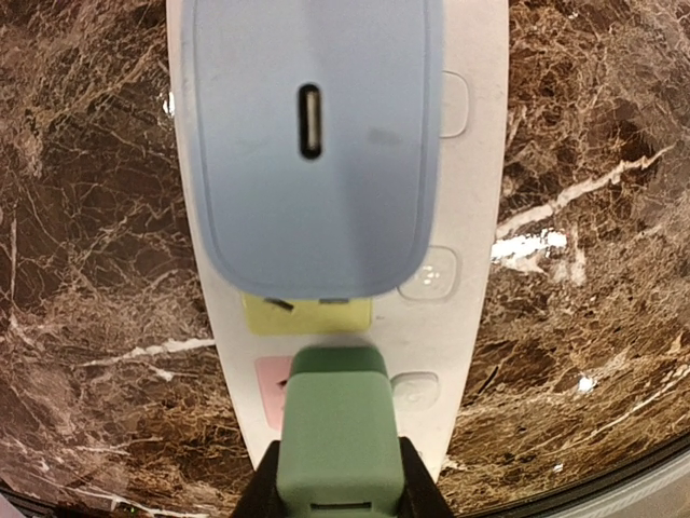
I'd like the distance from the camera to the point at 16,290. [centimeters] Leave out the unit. 12.9
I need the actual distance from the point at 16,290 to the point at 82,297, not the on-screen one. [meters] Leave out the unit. 0.044
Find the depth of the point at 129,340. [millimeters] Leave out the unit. 139
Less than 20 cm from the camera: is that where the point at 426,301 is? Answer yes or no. Yes
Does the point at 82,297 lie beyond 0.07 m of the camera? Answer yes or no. Yes
